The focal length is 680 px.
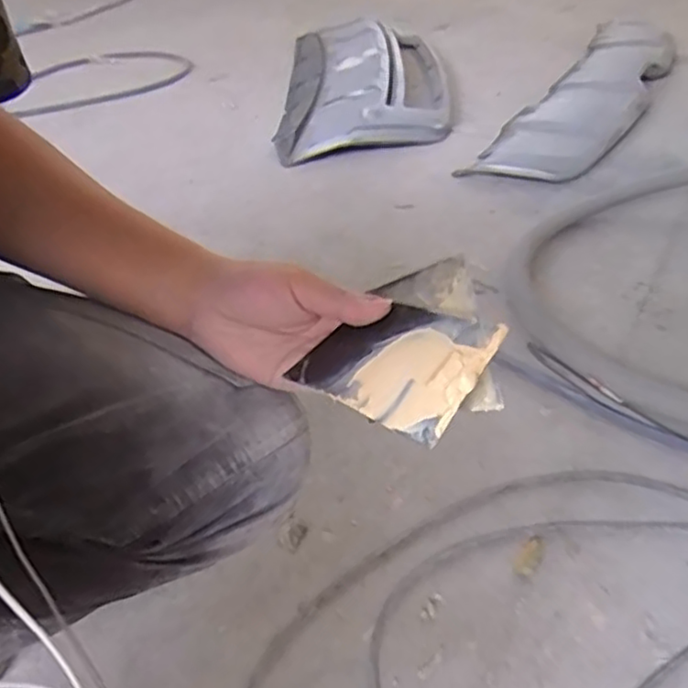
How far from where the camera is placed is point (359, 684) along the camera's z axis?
55.2 cm

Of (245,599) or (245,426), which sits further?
(245,599)

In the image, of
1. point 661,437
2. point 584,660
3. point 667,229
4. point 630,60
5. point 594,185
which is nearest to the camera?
point 584,660

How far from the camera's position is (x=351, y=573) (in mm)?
634

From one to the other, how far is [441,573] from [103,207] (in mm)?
424

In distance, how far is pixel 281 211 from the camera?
50.17 inches

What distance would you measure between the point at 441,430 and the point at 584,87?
132.1 centimetres

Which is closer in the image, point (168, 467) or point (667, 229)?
point (168, 467)

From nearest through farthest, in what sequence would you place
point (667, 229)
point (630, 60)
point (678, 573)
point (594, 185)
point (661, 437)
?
point (678, 573), point (661, 437), point (667, 229), point (594, 185), point (630, 60)

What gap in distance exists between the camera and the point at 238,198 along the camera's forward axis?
1.307 metres

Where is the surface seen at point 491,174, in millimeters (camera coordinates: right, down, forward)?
(266, -306, 1225)

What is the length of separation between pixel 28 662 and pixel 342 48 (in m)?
1.566

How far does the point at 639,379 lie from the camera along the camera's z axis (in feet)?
2.505

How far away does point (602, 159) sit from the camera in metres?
1.210

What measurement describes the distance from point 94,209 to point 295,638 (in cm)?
38.5

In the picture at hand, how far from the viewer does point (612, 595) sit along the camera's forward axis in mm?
597

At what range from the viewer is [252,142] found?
1.400 metres

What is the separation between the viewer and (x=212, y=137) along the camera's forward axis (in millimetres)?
1433

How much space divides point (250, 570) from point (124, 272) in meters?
0.329

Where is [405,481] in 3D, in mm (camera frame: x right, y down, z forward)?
(63, 141, 708)

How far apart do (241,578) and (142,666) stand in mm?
108

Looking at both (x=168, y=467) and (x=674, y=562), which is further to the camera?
(x=674, y=562)

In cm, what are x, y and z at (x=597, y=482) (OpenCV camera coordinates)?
(25.3, 13.8, 68.5)
